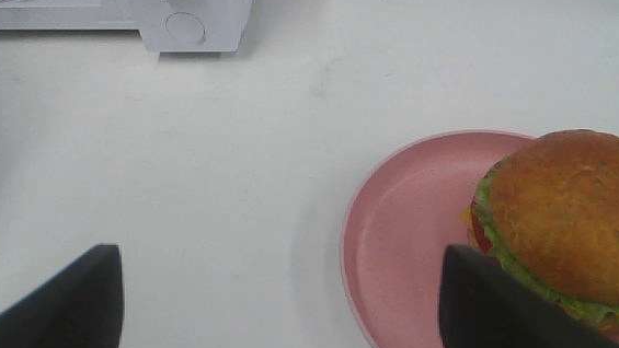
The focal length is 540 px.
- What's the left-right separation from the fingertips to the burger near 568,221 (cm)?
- I'd say 14.2 cm to the right.
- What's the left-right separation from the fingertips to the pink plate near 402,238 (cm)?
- I'd say 8.9 cm to the right.
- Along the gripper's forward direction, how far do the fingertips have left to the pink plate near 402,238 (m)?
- The pink plate near 402,238: 0.233 m.
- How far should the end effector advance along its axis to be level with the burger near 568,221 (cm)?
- I'd say 13.3 cm.
